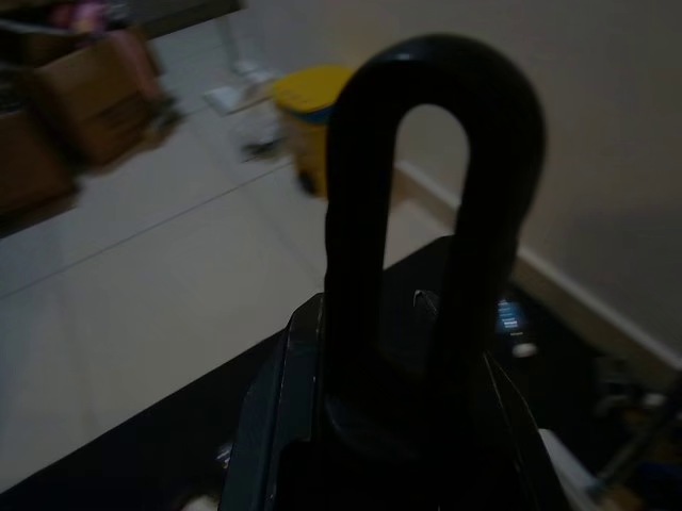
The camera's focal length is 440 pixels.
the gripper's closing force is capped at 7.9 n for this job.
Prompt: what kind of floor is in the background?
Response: it's a pale, smooth tiled floor with thin lines between the tiles.

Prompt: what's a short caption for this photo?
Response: dim room behind a dark looped gripper

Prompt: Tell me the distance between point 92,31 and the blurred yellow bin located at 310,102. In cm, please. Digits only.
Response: 69.8

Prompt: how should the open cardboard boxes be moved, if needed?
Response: support them from underneath and keep them upright so nothing spills out.

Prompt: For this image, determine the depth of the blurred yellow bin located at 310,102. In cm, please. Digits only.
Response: 89.1

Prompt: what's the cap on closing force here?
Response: the closing force is capped at 7.9 n.

